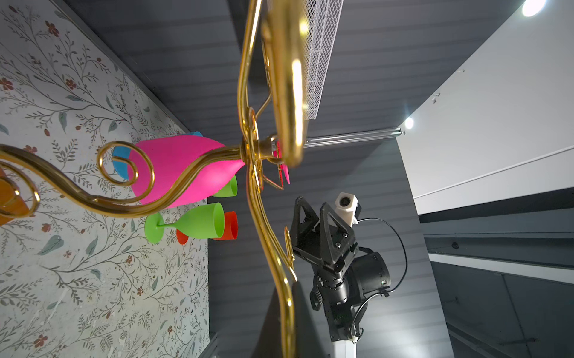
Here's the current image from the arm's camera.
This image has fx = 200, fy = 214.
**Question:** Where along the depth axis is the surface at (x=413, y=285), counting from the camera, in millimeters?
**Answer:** Approximately 842 millimeters.

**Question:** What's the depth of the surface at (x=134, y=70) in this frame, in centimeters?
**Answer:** Close to 51.5 centimeters.

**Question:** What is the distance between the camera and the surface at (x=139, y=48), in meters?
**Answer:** 0.465 meters, roughly.

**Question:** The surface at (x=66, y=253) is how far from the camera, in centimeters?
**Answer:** It's 30.5 centimeters away.

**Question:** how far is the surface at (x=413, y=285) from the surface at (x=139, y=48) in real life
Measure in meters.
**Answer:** 1.179 meters or so.

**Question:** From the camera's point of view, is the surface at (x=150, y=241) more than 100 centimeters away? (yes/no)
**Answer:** No.

